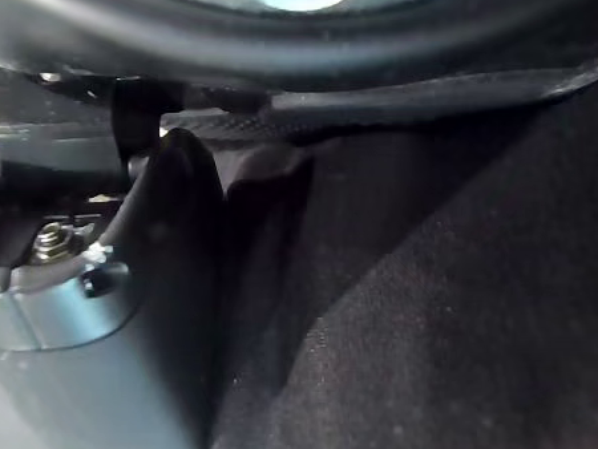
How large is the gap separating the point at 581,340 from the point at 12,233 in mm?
88

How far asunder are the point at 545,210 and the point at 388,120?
3.1cm

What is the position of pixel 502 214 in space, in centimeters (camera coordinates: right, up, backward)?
(3.6, 0.2, -7.5)

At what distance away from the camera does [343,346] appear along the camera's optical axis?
0.07 metres

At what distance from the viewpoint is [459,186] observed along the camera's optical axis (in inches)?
3.09

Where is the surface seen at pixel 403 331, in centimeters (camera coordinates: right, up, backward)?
(1.8, -1.8, -7.2)

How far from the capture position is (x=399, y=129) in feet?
0.28

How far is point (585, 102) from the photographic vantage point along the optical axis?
74 mm

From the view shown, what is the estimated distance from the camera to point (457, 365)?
0.221 feet

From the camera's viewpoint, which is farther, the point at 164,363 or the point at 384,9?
the point at 164,363

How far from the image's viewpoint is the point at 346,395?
70 mm

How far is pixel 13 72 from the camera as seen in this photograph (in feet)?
0.19

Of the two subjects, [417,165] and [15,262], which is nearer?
[15,262]

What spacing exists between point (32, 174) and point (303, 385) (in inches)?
2.29

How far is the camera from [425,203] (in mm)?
79

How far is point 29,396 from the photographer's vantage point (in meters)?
0.06

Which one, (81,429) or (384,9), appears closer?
(384,9)

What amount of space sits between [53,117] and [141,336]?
37 mm

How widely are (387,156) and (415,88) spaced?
1.7cm

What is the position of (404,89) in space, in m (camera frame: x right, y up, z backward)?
(0.019, 0.024, -0.071)

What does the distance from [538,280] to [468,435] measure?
0.03m
